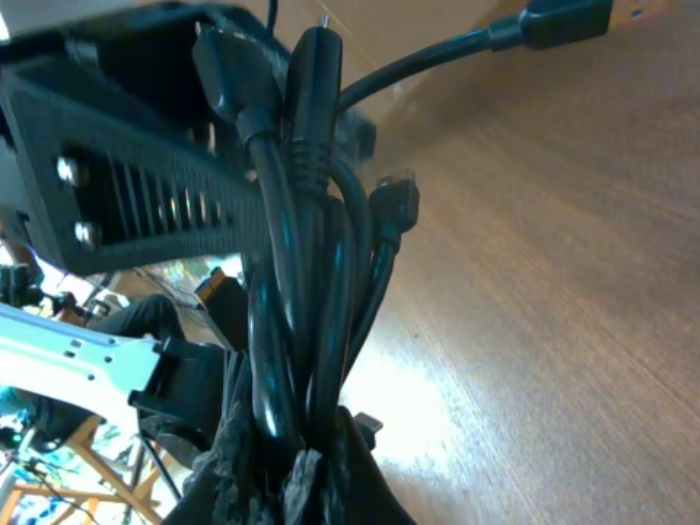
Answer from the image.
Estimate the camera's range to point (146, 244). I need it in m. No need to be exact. Its depth is about 0.13 meters.
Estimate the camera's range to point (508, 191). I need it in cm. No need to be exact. 49 centimeters, roughly.
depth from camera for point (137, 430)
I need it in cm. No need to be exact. Depth: 36 centimeters.
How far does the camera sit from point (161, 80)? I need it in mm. Approximately 162 millimeters.
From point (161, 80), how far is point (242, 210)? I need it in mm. It comes to 77 millimeters.
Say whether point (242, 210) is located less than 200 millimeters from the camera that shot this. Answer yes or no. yes
